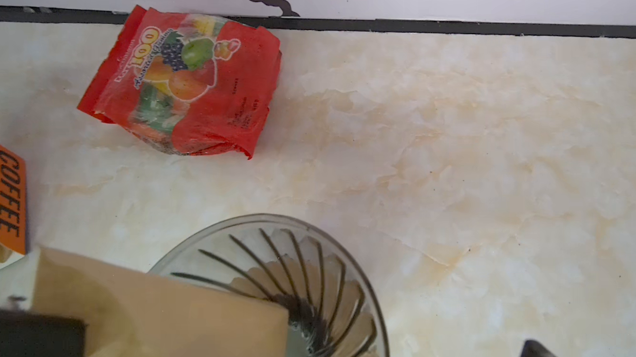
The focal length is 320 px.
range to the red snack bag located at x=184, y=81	32 cm
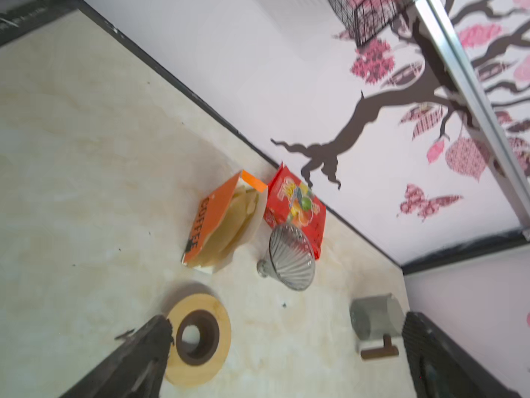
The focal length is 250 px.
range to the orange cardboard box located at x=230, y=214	37 cm
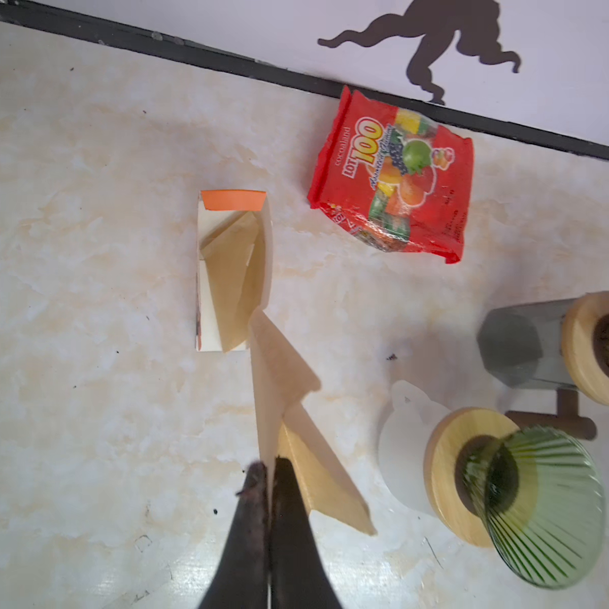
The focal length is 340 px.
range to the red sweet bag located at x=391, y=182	36 cm
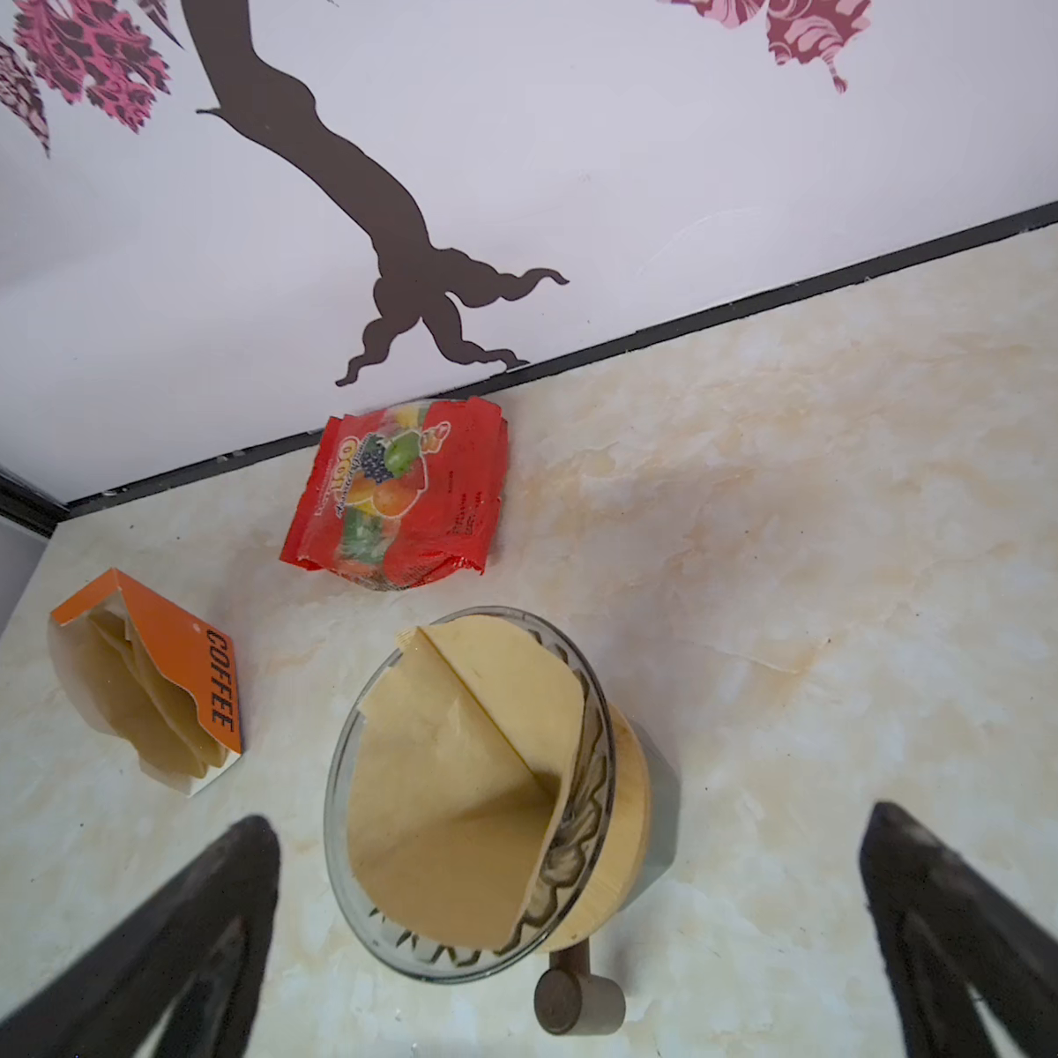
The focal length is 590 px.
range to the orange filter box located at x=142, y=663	41 cm
